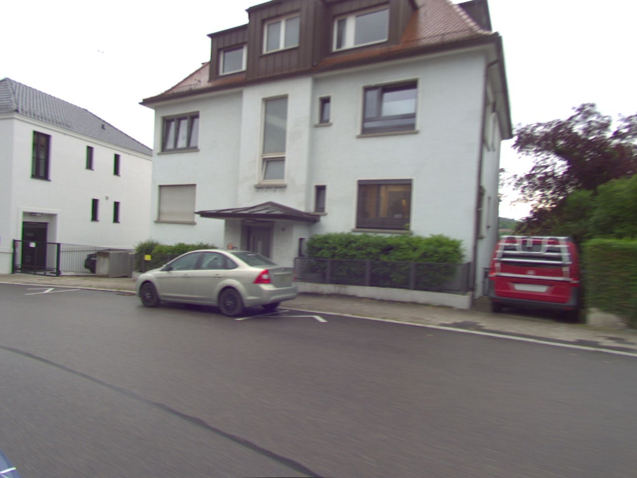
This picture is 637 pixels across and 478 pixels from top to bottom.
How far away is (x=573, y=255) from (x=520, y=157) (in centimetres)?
1217

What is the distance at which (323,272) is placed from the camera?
44.1ft

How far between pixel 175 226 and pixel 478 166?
12.0 m

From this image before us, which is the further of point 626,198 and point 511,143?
point 511,143

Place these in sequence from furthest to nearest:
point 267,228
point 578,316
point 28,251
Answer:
point 28,251, point 267,228, point 578,316

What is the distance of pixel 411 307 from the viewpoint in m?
10.4

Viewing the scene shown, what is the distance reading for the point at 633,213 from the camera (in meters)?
13.4

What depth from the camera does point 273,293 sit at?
27.9 feet

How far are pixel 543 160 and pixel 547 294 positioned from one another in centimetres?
1358

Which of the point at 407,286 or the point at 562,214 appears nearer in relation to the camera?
the point at 407,286

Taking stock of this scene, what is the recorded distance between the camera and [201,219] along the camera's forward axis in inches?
634

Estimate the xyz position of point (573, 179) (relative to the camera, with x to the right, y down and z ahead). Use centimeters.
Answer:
(1060, -240, 1733)

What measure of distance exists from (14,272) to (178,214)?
902cm

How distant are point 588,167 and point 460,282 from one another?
9.49 metres

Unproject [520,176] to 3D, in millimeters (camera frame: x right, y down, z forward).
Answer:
(10683, -3241, 21887)

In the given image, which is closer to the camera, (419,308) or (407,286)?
(419,308)

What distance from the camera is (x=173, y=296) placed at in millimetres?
9306

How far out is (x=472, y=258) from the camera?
11.5 m

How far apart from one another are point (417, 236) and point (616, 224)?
7244mm

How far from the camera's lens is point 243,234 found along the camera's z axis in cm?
1390

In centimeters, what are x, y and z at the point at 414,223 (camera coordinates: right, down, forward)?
(288, -46, 1222)

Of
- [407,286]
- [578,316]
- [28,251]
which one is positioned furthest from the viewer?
[28,251]

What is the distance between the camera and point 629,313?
8382mm
